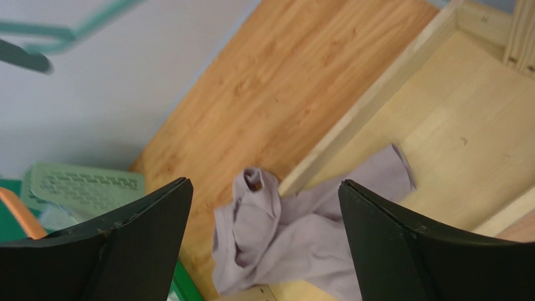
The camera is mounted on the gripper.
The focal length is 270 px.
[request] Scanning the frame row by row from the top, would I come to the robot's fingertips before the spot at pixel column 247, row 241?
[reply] Yes.
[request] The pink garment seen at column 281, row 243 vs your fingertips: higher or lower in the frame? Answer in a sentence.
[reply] In the frame, the pink garment seen at column 281, row 243 appears lower than the fingertips.
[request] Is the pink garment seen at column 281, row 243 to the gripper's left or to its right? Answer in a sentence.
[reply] It's right for the pink garment.
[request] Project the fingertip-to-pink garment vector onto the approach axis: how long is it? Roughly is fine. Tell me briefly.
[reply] Around 3 inches to go.
